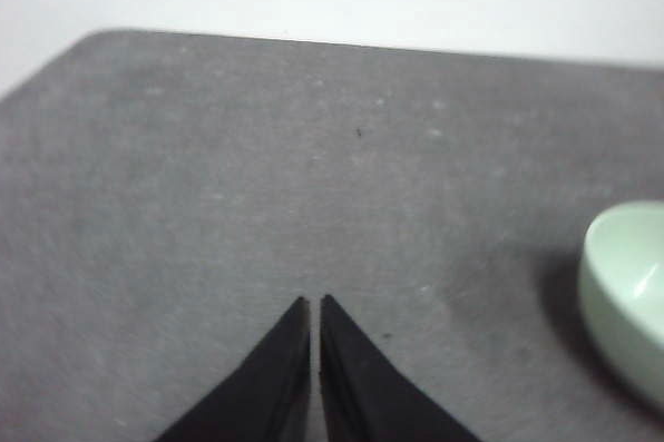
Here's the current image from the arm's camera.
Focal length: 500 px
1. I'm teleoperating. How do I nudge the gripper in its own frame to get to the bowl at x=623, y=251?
Right by 17.8 centimetres, down by 6.6 centimetres, forward by 16.0 centimetres.
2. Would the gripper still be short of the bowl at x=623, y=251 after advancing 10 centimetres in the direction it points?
Yep.
